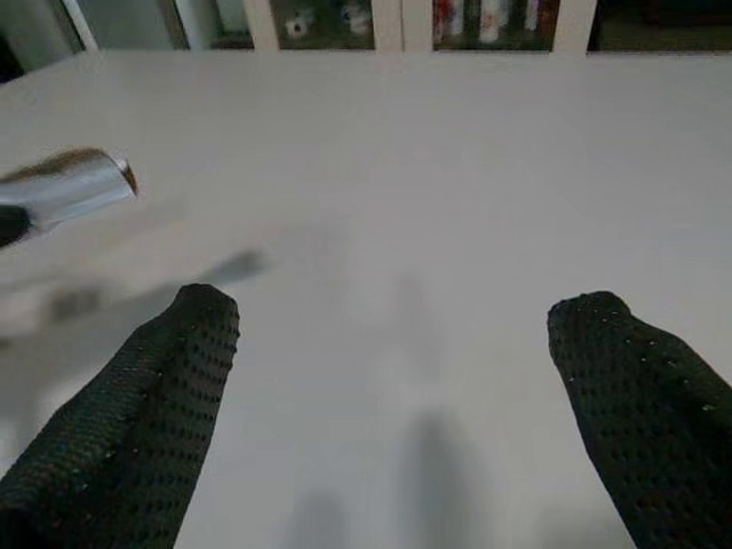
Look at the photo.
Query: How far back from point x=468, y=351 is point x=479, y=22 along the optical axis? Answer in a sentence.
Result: How much farther point x=479, y=22 is than point x=468, y=351 from the camera: 73.1 cm.
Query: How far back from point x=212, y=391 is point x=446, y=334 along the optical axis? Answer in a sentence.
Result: How much farther point x=446, y=334 is than point x=212, y=391 from the camera: 14.0 cm.
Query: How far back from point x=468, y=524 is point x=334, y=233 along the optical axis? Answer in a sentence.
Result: How much farther point x=334, y=233 is than point x=468, y=524 from the camera: 13.6 cm.
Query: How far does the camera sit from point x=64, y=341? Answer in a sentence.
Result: Along the camera's viewing axis, point x=64, y=341 is 25.1 cm out.
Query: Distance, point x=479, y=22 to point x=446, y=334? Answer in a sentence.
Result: Between point x=479, y=22 and point x=446, y=334, the distance is 91.9 cm.
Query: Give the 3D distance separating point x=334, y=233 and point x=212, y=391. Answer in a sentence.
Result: The distance from point x=334, y=233 to point x=212, y=391 is 21.6 cm.
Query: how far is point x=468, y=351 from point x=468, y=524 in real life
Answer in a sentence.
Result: Point x=468, y=524 and point x=468, y=351 sit about 7.5 cm from each other.
